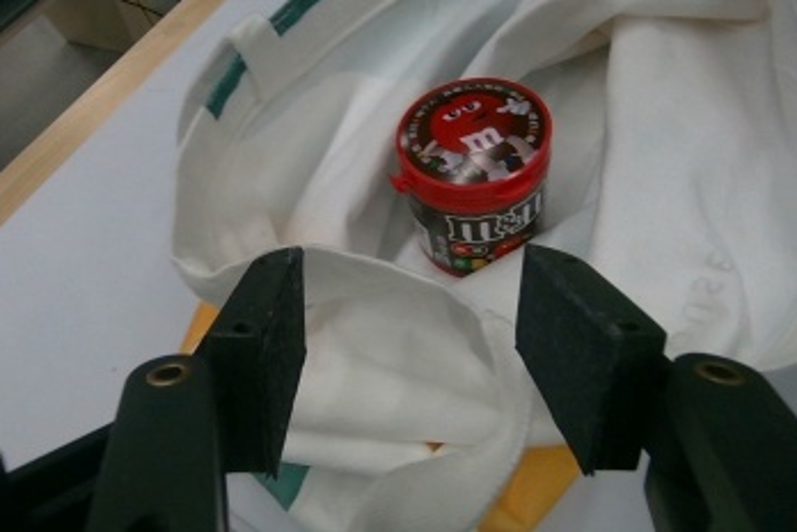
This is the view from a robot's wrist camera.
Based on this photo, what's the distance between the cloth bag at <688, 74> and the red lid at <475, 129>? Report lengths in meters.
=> Estimated: 0.116 m.
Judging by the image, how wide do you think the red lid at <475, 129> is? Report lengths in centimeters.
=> About 6.2 cm.
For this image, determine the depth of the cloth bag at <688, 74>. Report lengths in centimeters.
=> It's 23.2 cm away.
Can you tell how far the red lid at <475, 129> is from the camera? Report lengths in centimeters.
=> It's 20.2 cm away.
